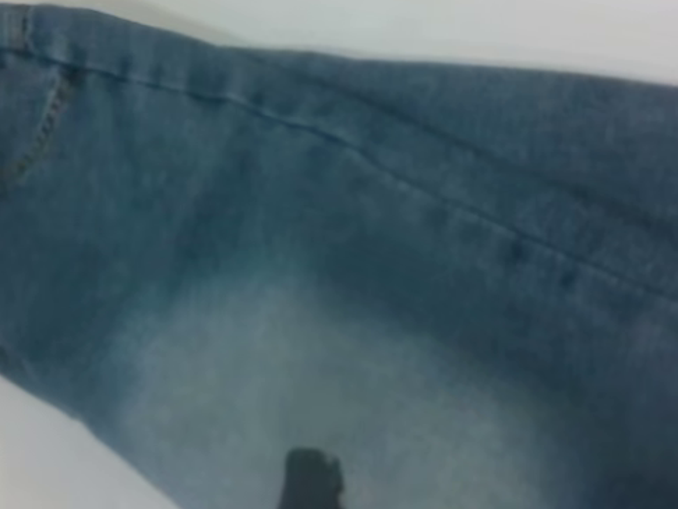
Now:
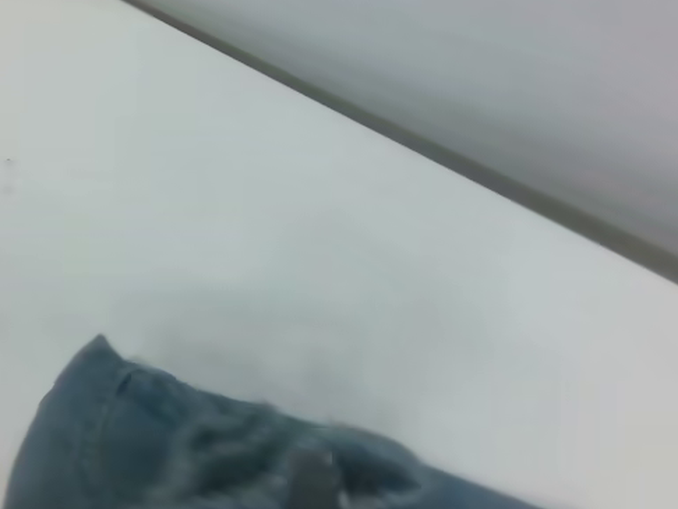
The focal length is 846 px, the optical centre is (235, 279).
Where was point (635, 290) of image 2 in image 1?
out of view
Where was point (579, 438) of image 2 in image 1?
out of view
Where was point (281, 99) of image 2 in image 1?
out of view
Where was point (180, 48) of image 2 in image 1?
out of view
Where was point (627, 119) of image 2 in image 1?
out of view
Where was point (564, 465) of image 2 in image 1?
out of view
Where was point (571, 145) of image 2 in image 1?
out of view
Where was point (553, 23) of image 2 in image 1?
out of view
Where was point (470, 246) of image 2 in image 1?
out of view
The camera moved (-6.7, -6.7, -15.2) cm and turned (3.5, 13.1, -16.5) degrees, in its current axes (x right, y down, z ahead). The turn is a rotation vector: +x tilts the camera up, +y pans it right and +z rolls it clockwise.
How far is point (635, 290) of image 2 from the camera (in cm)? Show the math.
In image 1: out of view, so can't triangulate
Estimated depth ≈ 43.9 cm
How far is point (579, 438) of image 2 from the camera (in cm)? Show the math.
In image 1: out of view, so can't triangulate
Estimated depth ≈ 41.3 cm
